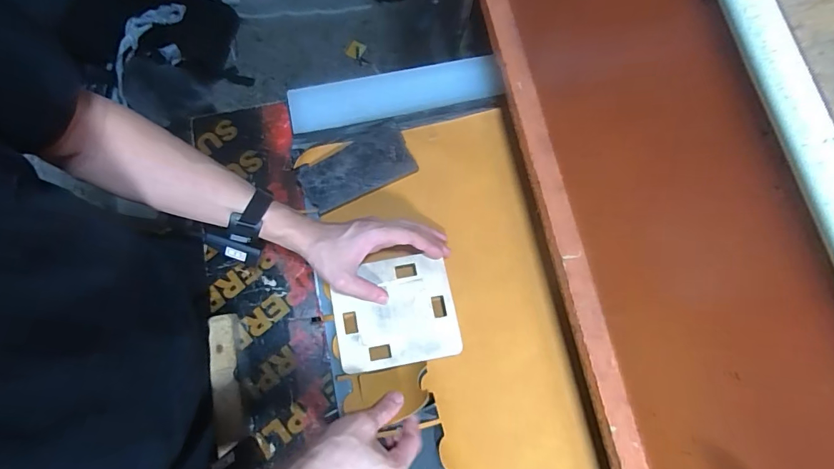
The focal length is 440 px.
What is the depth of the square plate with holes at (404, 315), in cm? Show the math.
Endpoints: (334, 326), (454, 302)
Actual size ≈ 14.8 cm
Apparent size = √((454 - 334)² + (326 - 302)²) = 122 px
Depth = focal length · actual size / apparent size = 440 · 14.8 / 122 = 53.4 cm
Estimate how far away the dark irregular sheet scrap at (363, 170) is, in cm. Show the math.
Endpoints: (300, 189), (405, 141)
Actual size ≈ 15.5 cm
Apparent size = √((405 - 300)² + (189 - 141)²) = 115 px
Depth = focal length · actual size / apparent size = 440 · 15.5 / 115 = 59.3 cm
